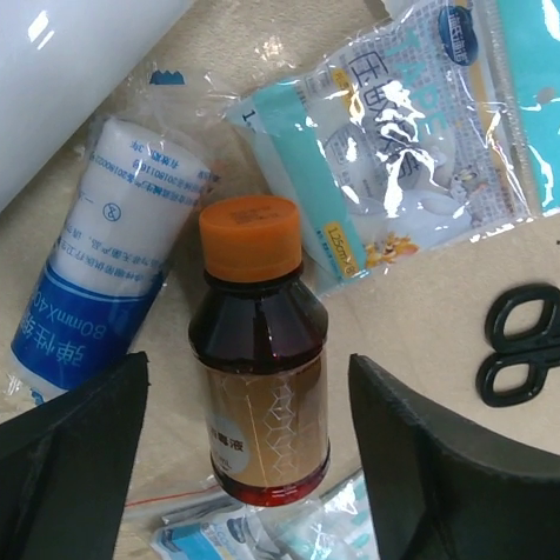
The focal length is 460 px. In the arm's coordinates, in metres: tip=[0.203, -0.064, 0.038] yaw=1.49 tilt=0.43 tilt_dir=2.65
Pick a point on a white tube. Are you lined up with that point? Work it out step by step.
White tube: pixel (10, 75)
Spot straight below the gripper: (246, 361)
Gap right in the image ≈ -0.051 m
Gap up in the image ≈ 0.084 m
Image right, in the arm's axes = (cos(yaw), sin(yaw)) = (cos(1.49), sin(1.49)) = (0.081, 0.997)
Image up, in the arm's axes = (-sin(yaw), cos(yaw)) = (-0.997, 0.081)
Move = gap right × image right + gap up × image up = -0.051 × (0.081, 0.997) + 0.084 × (-0.997, 0.081) = (-0.088, -0.044) m
Goal = tip + move = (0.203, -0.064) + (-0.088, -0.044) = (0.115, -0.108) m
Length of the move = √((-0.088)² + (-0.044)²) = 0.098 m
Lined up (within 0.02 m)? 0.098 ≥ 0.02, so no
